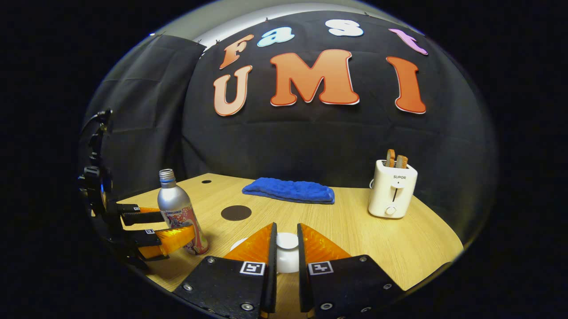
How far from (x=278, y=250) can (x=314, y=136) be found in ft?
1.659

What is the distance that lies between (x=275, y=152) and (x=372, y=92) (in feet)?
1.657

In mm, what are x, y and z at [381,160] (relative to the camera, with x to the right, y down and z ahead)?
(351, -13, 430)

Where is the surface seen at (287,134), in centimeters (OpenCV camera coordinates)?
(0.9, -13.9, 58.8)

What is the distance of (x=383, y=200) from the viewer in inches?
11.87

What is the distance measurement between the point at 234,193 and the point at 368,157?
55.6 centimetres

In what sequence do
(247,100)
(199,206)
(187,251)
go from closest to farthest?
1. (187,251)
2. (199,206)
3. (247,100)

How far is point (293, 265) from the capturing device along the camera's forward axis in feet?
0.274

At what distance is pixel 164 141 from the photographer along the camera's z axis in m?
0.645

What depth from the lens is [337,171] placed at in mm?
552

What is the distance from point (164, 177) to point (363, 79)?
65.8cm

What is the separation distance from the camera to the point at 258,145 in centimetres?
65.4

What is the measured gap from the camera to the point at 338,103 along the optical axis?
0.465m

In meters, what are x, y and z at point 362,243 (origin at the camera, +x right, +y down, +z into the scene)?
(0.170, 0.202, 0.229)

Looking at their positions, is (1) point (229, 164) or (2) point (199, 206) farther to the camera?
(1) point (229, 164)

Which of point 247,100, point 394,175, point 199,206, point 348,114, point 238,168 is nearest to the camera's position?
point 394,175

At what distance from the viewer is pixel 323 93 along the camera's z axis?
18.76 inches

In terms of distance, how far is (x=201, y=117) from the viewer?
30.51 inches

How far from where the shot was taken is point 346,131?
0.489m

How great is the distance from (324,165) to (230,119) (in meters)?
0.539

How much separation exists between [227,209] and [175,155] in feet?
2.249

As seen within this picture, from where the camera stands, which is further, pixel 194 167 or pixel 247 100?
pixel 194 167

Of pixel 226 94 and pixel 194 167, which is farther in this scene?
pixel 194 167
